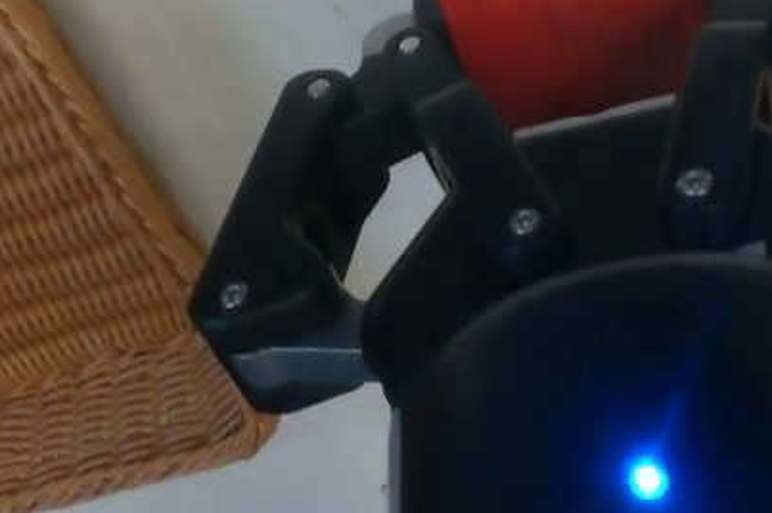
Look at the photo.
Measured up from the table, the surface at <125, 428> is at 4.2 cm.
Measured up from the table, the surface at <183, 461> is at 6.4 cm.
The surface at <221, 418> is 5.2 cm above the table.
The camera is 40.7 cm above the table.
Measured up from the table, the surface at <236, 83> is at 0.0 cm.
